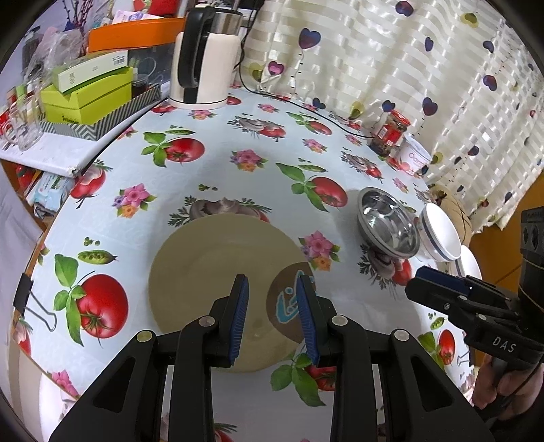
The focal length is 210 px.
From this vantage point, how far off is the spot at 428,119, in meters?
about 0.479 meters
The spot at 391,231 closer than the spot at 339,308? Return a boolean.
false
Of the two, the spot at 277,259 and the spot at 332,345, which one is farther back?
the spot at 277,259
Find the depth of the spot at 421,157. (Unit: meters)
about 0.454 meters
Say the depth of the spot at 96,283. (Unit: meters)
about 0.155 meters
